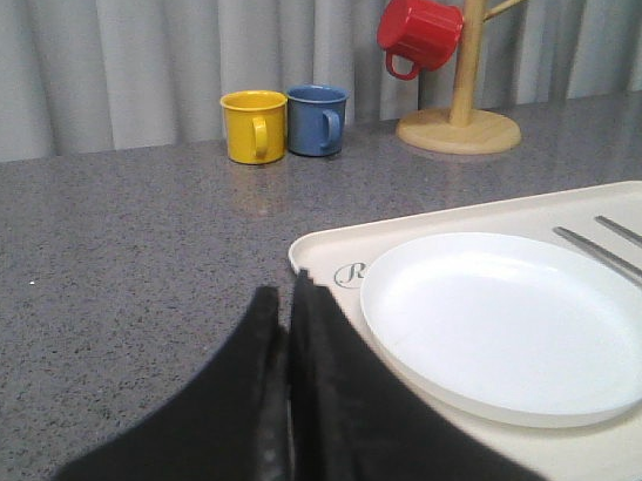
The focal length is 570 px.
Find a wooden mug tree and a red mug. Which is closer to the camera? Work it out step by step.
Wooden mug tree: at (465, 130), depth ≈ 70.4 cm
Red mug: at (418, 28), depth ≈ 62.0 cm
Compare the depths: 62.0 < 70.4
Answer: red mug
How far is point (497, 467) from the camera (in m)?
0.06
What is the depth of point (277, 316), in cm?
10.9
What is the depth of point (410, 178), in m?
0.60
